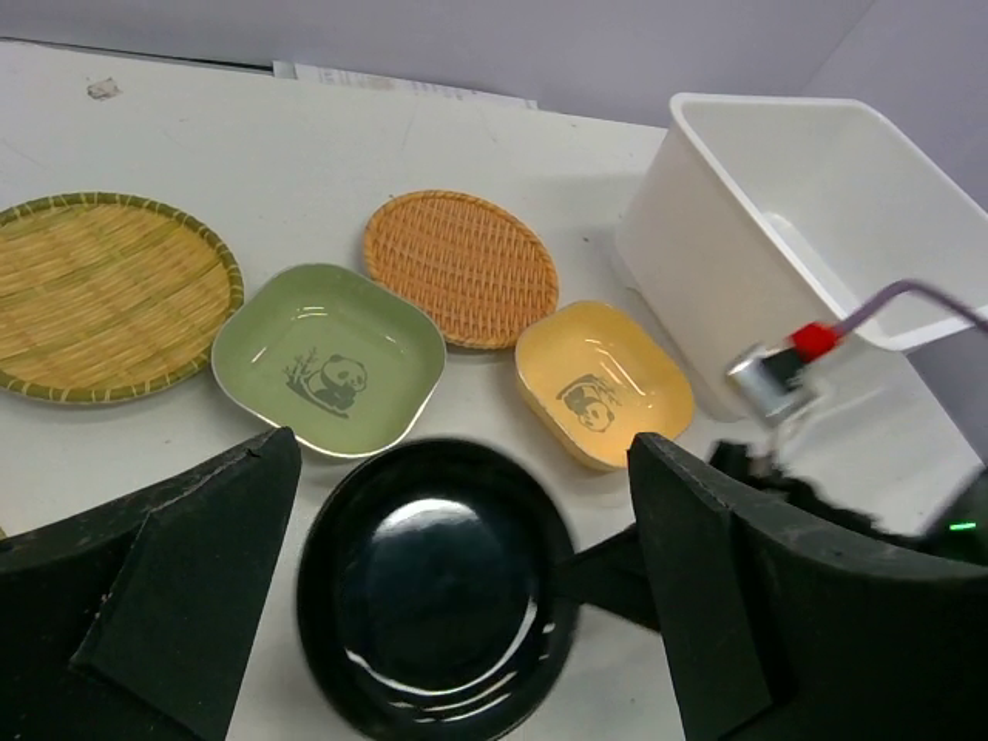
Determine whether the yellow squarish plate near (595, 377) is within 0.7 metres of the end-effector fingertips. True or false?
True

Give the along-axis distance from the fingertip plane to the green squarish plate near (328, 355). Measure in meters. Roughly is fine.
0.22

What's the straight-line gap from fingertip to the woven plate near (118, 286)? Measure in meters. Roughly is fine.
0.38

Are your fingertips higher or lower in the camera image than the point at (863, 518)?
Higher

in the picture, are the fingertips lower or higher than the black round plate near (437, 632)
Higher

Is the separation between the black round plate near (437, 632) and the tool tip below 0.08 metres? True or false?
False

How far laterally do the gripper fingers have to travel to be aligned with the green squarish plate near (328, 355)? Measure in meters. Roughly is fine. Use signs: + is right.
-0.11

